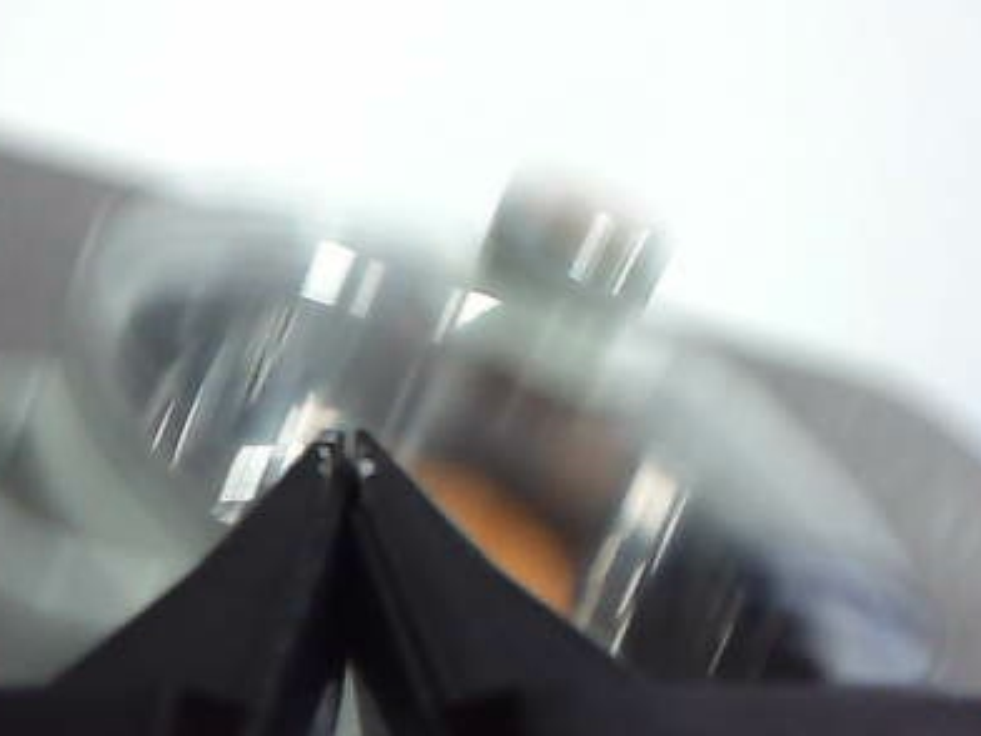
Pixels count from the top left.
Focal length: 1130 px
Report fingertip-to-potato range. 224 millimetres
